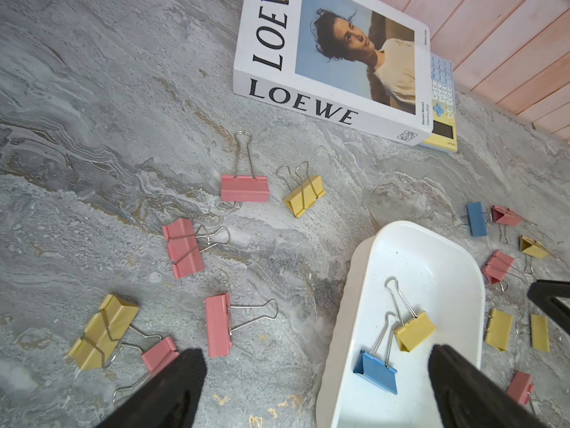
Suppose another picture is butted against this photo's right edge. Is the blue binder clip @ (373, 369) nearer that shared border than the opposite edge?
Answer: yes
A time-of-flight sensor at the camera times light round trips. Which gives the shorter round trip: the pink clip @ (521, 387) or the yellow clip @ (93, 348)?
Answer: the yellow clip
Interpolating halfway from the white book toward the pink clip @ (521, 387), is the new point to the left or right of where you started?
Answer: right
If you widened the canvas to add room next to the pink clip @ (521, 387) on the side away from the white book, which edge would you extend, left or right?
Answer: right
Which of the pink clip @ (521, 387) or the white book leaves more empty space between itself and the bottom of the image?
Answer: the white book
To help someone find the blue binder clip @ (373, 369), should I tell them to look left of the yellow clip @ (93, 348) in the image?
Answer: no
